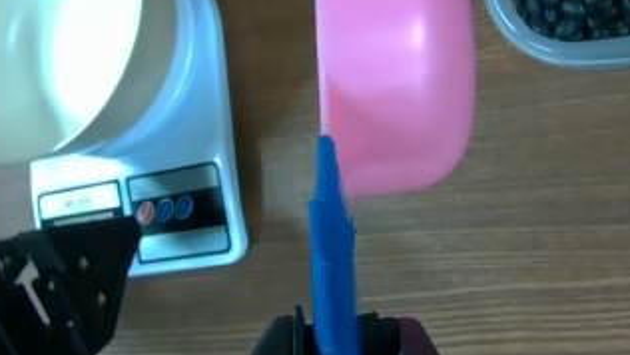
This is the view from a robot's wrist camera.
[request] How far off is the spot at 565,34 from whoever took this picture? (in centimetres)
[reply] I'd estimate 27.7 centimetres.
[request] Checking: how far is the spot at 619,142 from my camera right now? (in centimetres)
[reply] I'd say 33.0 centimetres.
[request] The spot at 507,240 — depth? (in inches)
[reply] I'd estimate 13.8 inches.
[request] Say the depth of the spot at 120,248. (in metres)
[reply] The camera is 0.357 metres from the spot at 120,248.
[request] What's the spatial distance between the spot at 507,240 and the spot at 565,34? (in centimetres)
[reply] roughly 12.2 centimetres
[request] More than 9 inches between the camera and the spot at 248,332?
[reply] yes
